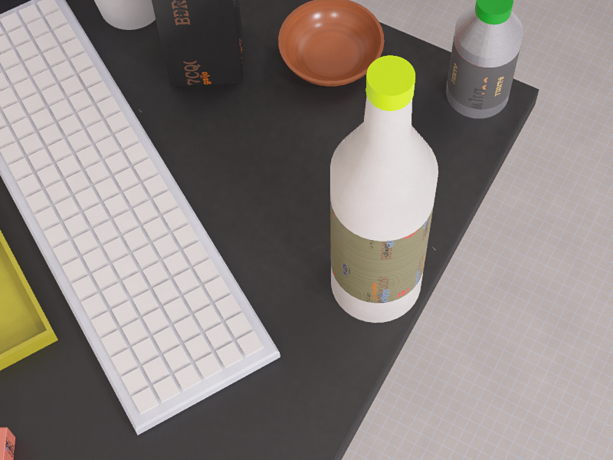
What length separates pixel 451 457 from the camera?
5.102 ft

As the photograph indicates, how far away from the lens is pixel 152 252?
0.99 m

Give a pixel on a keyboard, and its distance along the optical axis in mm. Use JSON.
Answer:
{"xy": [116, 225], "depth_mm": 999}

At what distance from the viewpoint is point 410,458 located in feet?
5.11

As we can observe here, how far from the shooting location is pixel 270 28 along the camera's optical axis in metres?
1.11

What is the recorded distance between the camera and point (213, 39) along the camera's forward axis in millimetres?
1022

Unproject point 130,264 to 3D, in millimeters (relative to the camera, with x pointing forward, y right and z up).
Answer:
(981, -148, -29)

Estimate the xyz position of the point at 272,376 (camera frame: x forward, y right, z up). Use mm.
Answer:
(951, -28, -119)

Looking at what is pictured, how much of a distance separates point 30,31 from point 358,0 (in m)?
0.90

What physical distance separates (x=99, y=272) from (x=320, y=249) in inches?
7.38

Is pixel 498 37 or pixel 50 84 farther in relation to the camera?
pixel 50 84

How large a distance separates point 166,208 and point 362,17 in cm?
26.4

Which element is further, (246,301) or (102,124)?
(102,124)

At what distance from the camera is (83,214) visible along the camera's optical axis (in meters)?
1.01

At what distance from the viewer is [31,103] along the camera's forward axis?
1.06 metres

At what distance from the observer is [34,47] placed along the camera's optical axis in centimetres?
108.7

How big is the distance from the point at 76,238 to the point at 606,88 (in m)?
1.08

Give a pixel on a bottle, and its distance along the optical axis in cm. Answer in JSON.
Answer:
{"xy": [381, 201], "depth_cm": 79.7}

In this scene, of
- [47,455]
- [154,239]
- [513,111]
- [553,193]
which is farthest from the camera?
[553,193]
